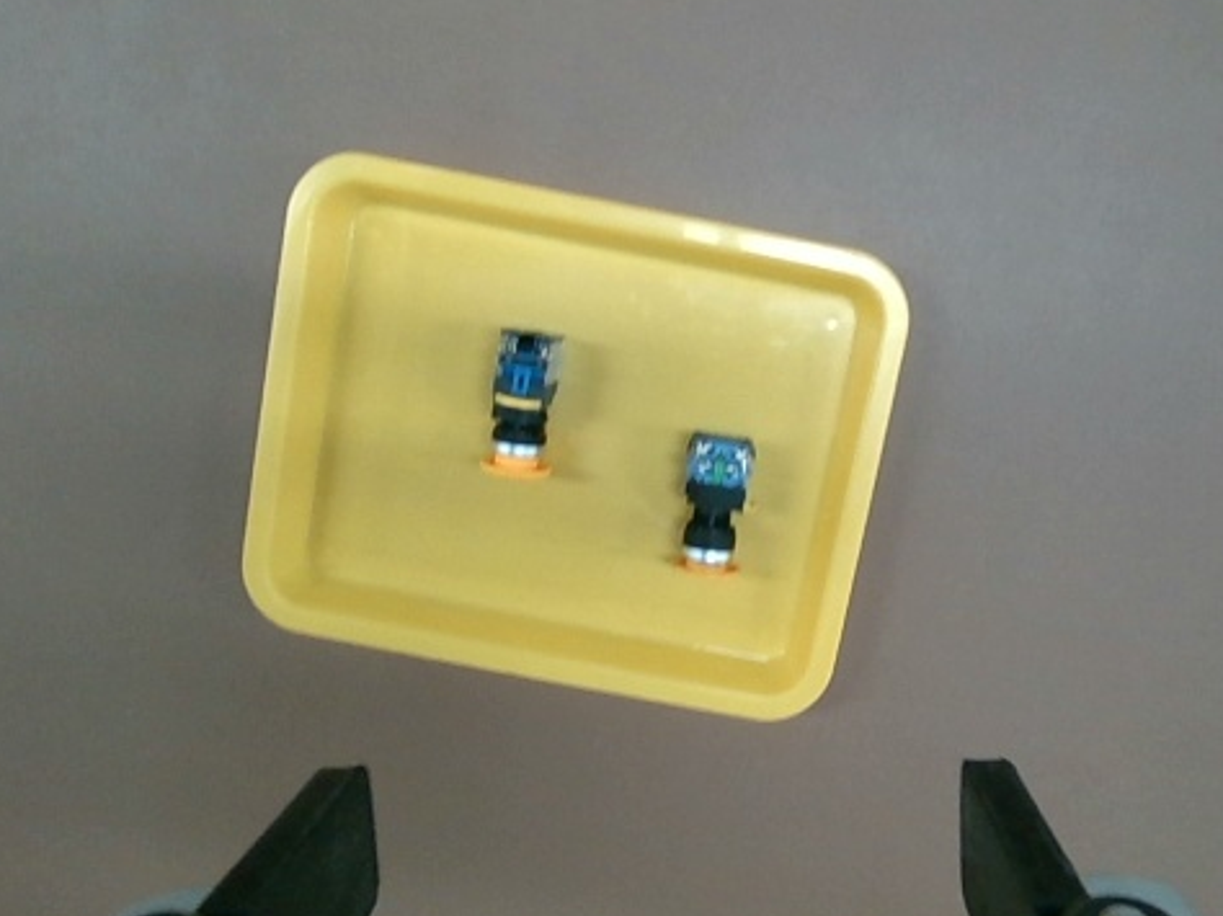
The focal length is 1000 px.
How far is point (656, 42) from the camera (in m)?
0.535
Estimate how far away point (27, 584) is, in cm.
58.1
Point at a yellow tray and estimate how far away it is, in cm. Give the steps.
Position in the image: (385, 543)
Opposite edges: (267, 381), (867, 497)
Apparent size = sqrt((867 - 267)**2 + (497 - 381)**2) = 611 px
True size ~ 33.1 cm
Depth = focal length * true size / apparent size = 1000 * 33.1 / 611 = 54.2 cm
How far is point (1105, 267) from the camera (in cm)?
54.8
